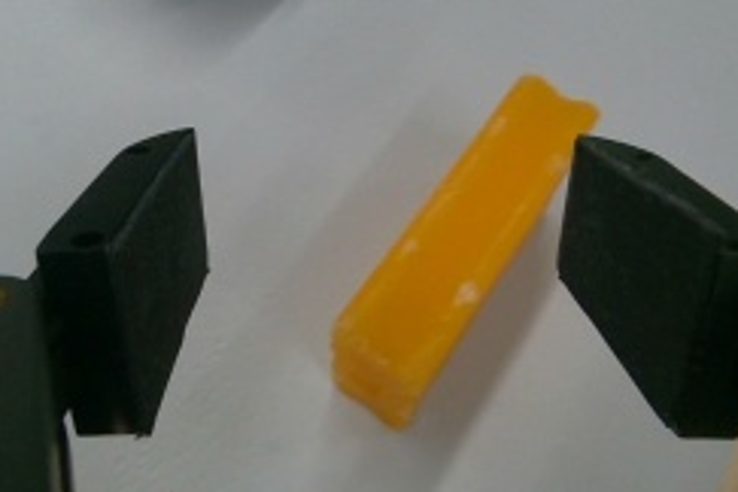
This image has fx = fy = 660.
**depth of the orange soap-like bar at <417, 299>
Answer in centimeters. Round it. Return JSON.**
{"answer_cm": 17}

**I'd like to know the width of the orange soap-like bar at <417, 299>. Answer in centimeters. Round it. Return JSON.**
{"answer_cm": 3}

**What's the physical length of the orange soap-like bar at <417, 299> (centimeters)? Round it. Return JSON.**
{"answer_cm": 11}

